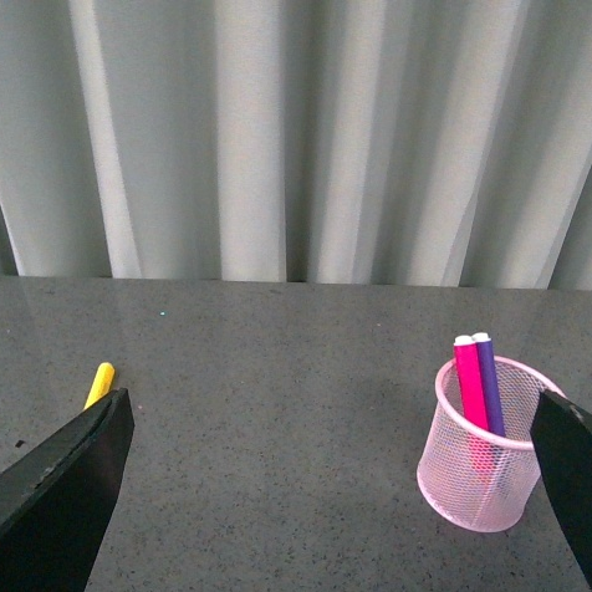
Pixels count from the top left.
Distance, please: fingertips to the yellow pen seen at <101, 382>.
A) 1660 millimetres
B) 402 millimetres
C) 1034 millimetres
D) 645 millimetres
B
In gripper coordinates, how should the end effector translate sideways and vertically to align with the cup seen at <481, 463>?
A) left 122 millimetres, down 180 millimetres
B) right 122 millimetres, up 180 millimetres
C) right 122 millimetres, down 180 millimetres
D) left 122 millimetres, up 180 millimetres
C
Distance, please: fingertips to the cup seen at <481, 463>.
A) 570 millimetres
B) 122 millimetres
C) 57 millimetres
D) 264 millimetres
D
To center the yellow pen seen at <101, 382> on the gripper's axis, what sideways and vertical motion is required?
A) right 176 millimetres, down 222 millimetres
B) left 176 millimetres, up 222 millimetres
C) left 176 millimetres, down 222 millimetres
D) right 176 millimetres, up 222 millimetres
C
